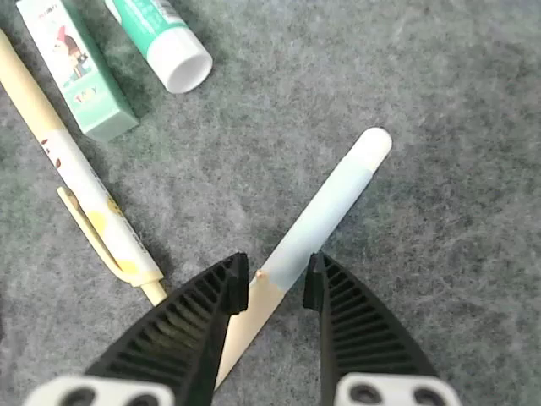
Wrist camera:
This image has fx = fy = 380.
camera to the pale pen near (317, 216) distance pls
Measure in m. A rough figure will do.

0.14 m.

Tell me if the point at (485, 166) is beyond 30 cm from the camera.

No.

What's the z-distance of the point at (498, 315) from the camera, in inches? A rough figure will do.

5 in.

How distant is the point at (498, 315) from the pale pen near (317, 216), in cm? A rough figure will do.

7 cm.

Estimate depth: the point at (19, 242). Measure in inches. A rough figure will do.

6 in.

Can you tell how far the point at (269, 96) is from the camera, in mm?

151 mm.

